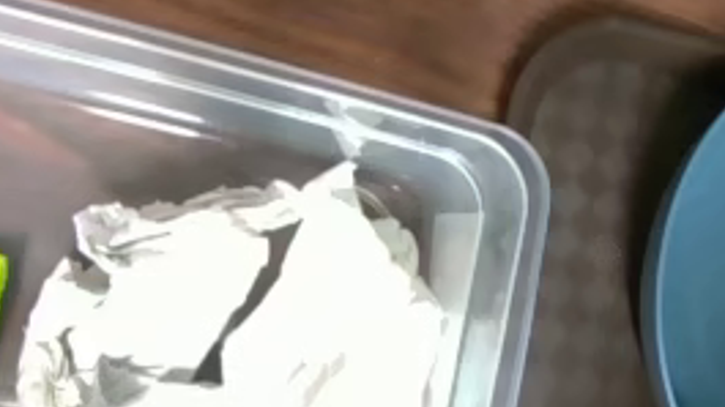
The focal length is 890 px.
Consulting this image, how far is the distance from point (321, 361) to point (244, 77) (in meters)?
0.09

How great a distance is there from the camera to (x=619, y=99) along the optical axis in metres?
0.35

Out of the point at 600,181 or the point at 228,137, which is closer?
the point at 228,137

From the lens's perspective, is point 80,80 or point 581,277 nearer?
point 80,80

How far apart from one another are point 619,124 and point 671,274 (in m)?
0.06

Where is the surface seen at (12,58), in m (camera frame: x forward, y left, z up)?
(0.307, 0.111, 0.047)

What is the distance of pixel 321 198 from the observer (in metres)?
0.30

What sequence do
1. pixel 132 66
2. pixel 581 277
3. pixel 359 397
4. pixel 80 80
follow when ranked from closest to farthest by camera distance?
1. pixel 132 66
2. pixel 359 397
3. pixel 80 80
4. pixel 581 277

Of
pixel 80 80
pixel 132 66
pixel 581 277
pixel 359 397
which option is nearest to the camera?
pixel 132 66

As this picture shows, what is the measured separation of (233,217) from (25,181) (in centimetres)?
8.0

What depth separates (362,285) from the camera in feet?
0.93

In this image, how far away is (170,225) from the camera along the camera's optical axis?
27.5 cm

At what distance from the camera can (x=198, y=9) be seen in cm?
32.7

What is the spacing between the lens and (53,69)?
0.31m

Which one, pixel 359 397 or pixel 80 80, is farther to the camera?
pixel 80 80

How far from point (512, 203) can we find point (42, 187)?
0.529 feet

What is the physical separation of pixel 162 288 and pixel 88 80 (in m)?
0.08

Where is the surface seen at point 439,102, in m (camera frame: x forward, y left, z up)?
(0.339, -0.030, 0.039)

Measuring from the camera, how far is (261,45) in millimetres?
330

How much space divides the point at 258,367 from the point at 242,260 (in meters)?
0.03

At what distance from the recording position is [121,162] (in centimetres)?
31.8

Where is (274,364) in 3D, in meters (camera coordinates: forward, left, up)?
(0.280, 0.025, -0.048)

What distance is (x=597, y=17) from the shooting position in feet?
1.15
